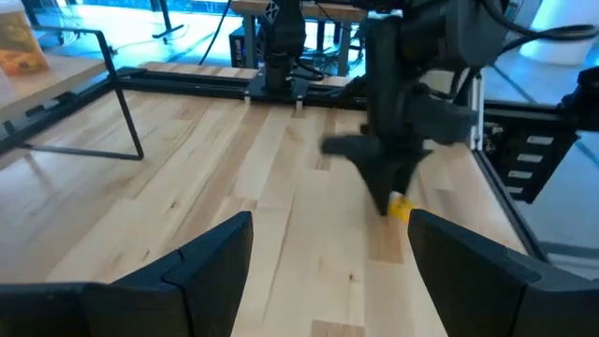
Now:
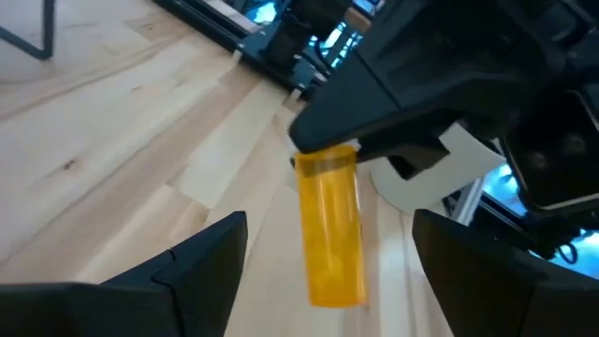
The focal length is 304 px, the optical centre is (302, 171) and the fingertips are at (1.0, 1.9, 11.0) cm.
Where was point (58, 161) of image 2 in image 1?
[167, 205]
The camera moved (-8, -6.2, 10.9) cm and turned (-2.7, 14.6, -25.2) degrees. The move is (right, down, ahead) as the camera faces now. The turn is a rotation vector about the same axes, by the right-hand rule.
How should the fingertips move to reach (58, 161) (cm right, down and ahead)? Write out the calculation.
In image 1: (167, 205)
Lens distortion: small
With the camera's turn undone = (167, 205) rotated by (2.7, -14.6, 25.2) degrees = (63, 106)
Shift in y = 106 - 161 = -55 px
Pixels from centre = 106 - 171 = -65 px
Depth = (focal length * move down - pixels from centre * move ahead) / shift = (304 * (-6.2) - (-65) * 10.9) / (-55) = (-1884.8 - (-708.5)) / (-55) = -1176.3 / (-55) = 21.4 cm
Right of the camera: about -17.4 cm
Down from the camera: about -0.7 cm
Offset = (right, down, depth) - fingertips = (-17.4, -0.7, 21.4) - (1.0, 1.9, 11.0) = (-18.4, -2.6, 10.4) cm
Would the fingertips close on that exact spot? no
